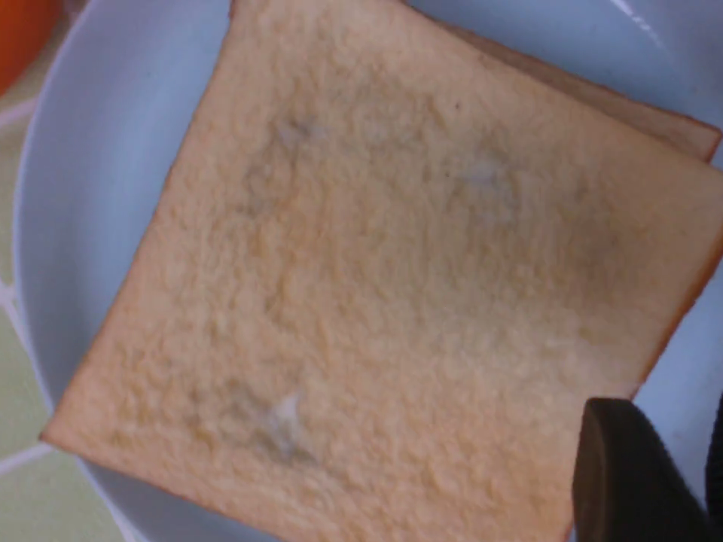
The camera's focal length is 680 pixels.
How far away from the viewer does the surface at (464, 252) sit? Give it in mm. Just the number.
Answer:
148
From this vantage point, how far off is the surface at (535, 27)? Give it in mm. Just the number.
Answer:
164
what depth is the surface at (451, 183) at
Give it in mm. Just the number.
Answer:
147
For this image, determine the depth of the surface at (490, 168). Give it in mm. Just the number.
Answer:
146
